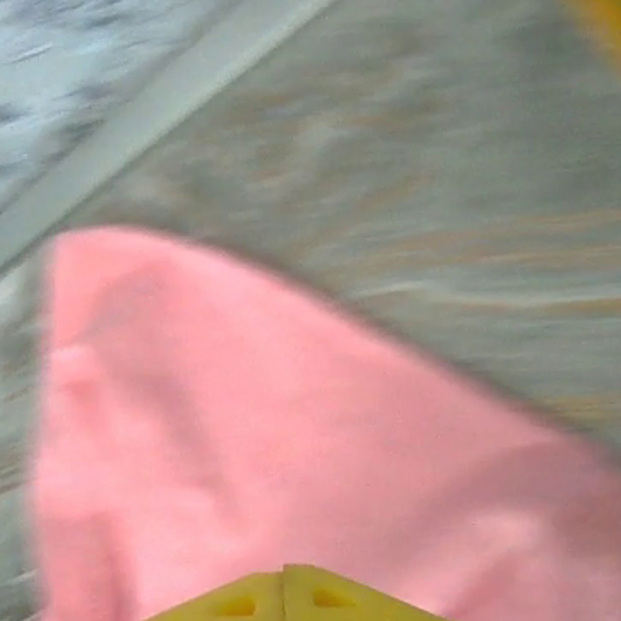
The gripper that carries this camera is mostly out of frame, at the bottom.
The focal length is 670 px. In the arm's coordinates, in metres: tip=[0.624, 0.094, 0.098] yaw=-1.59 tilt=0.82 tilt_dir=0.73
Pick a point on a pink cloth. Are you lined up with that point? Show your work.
Pink cloth: pixel (230, 433)
Spot straight below the gripper: (464, 535)
Error right in the image ~ -0.061 m
Error up in the image ~ 0.023 m
Image right, in the arm's axes = (cos(yaw), sin(yaw)) = (cos(-1.59), sin(-1.59)) = (-0.019, -1.000)
Image up, in the arm's axes = (-sin(yaw), cos(yaw)) = (1.000, -0.019)
Move = error right * image right + error up * image up = -0.061 * (-0.019, -1.000) + 0.023 * (1.000, -0.019) = (0.024, 0.061) m
New position = tip + move = (0.624, 0.094) + (0.024, 0.061) = (0.648, 0.155) m
Distance to move = sqrt(0.024**2 + 0.061**2) = 0.066 m
Lined up (within 0.02 m)? 0.066 >= 0.02, so no
